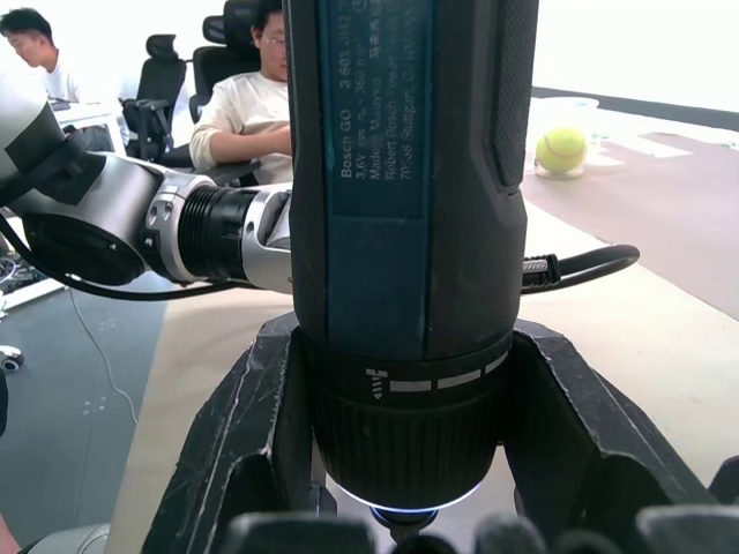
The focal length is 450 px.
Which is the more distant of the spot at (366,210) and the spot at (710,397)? The spot at (710,397) lies farther out.
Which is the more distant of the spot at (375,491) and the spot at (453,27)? The spot at (375,491) lies farther out.
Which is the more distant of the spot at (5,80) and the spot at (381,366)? The spot at (5,80) lies farther out.
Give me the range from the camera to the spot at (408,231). I'd say 6.3 centimeters.
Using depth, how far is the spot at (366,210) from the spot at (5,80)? I'd say 25.5 centimeters.
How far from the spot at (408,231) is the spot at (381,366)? They're about 2.1 centimeters apart.
